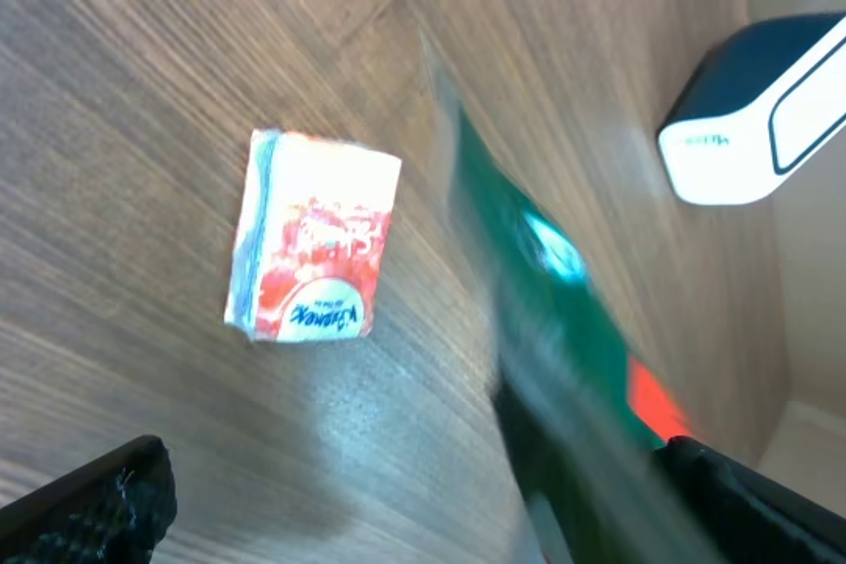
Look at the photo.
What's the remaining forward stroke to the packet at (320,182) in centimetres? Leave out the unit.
10.6
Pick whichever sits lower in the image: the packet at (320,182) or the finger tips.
the finger tips
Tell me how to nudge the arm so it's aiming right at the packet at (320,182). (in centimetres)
3.4 left / 2.5 up
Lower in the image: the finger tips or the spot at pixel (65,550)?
the spot at pixel (65,550)
